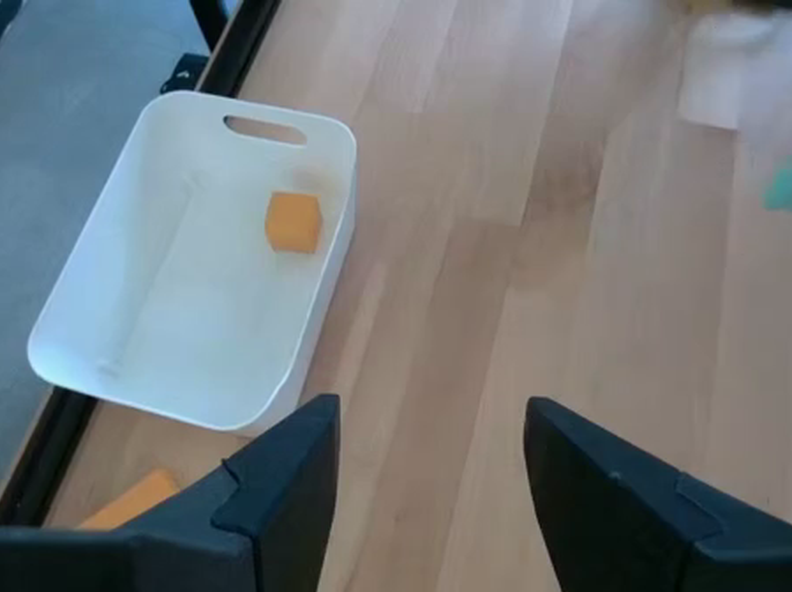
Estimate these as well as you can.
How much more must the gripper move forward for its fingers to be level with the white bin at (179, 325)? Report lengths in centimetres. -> 27.7 centimetres
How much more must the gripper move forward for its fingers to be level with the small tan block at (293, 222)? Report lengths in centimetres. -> 29.5 centimetres
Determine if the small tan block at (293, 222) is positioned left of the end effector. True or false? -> True
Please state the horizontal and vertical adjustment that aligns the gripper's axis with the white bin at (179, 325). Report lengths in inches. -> 6.0 inches to the left / 3.2 inches down
